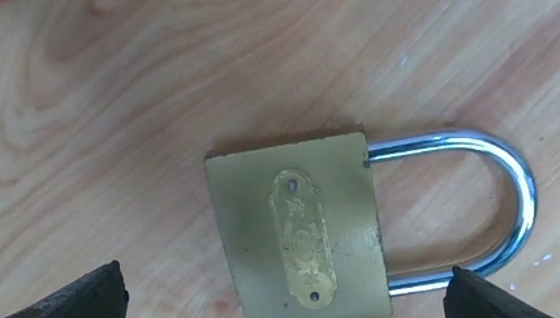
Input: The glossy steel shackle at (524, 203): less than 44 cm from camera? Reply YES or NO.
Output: YES
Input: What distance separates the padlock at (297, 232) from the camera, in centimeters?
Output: It's roughly 17.7 cm from the lens.
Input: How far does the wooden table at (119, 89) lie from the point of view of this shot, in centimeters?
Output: The camera is 18.3 cm from the wooden table at (119, 89).
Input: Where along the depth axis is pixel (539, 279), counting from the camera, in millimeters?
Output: Pixel (539, 279) sits about 194 mm away.
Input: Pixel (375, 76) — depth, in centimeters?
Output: Maybe 17.6 cm.
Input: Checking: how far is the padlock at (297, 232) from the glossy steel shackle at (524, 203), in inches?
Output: Looks like 2.9 in.
